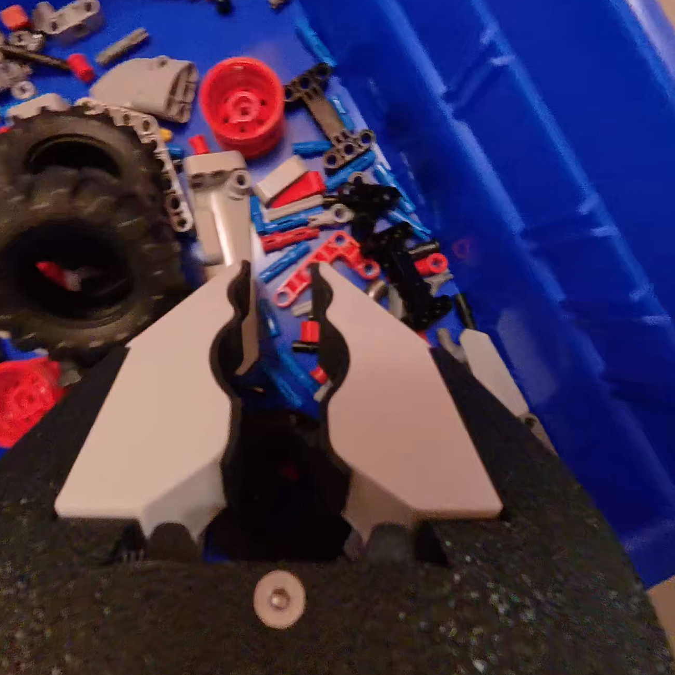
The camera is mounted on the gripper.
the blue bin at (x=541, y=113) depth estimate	4.1 inches
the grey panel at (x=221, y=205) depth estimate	6.4 inches
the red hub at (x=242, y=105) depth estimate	6.1 inches
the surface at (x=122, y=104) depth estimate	5.9 inches
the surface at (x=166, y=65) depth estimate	6.0 inches
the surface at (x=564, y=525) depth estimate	2.7 inches
